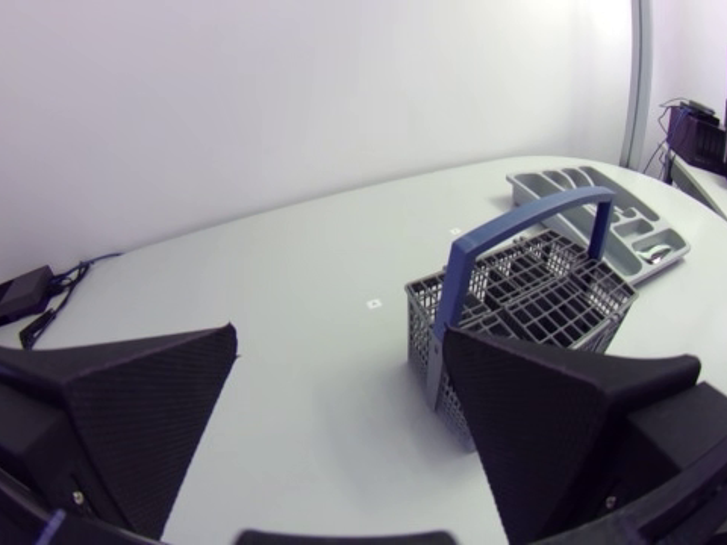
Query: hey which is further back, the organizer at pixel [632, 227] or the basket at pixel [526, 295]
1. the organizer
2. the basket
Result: 1
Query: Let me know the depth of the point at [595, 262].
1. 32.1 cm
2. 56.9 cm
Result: 1
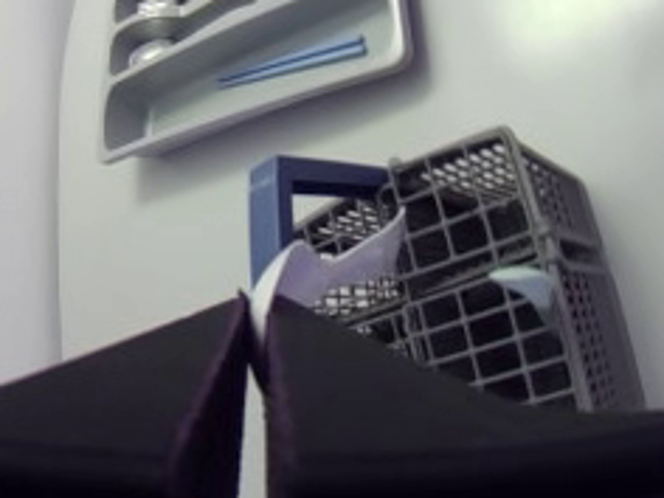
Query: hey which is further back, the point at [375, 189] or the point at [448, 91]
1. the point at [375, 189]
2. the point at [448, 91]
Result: 2
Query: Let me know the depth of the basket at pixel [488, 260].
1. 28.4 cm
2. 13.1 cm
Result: 1
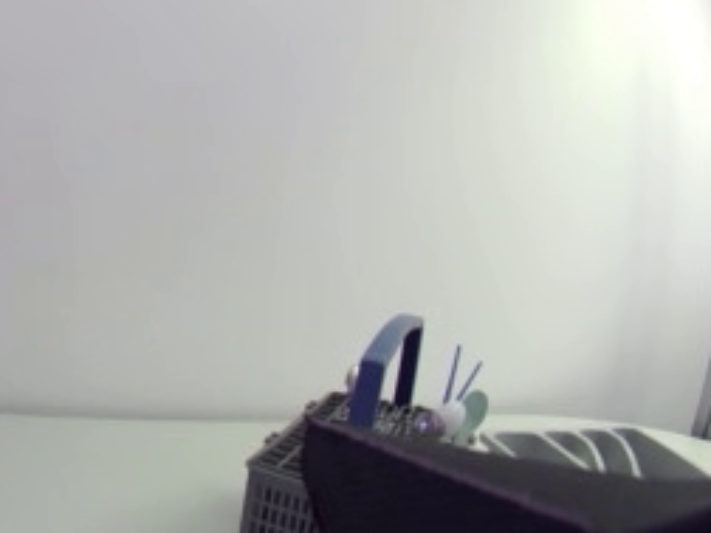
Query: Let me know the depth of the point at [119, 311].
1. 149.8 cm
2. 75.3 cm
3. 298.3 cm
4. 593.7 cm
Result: 2
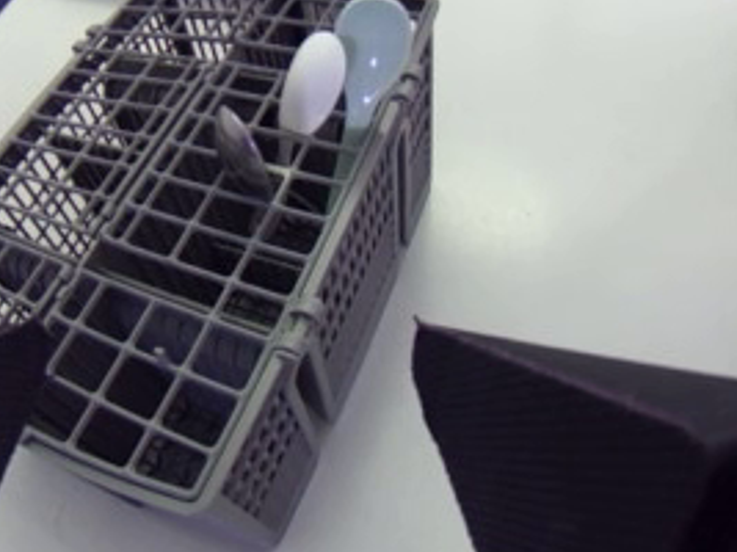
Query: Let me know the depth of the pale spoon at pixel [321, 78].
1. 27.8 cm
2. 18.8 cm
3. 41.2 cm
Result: 2
